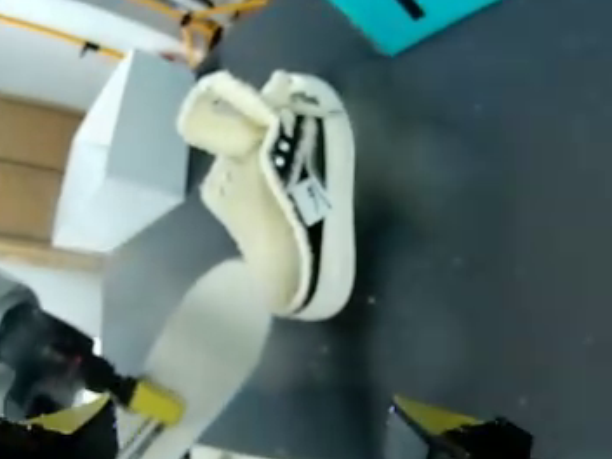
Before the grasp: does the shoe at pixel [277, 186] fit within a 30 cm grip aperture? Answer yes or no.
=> Yes.
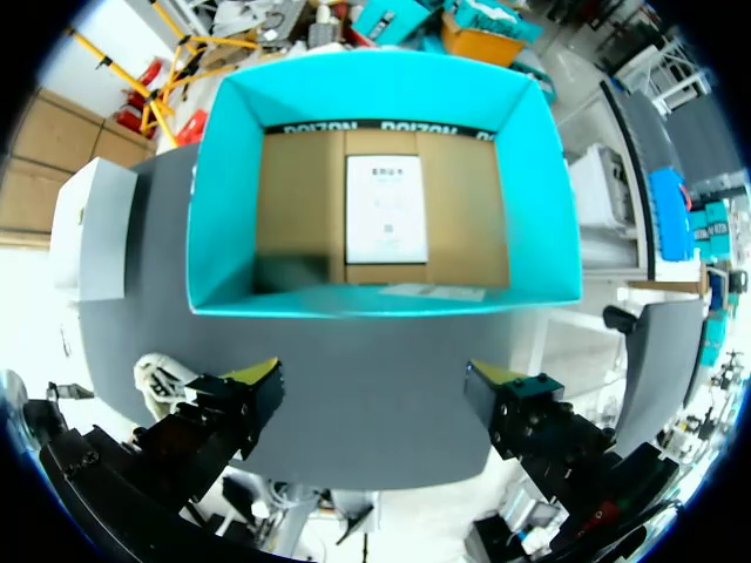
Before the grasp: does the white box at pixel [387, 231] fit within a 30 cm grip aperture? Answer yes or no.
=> Yes.
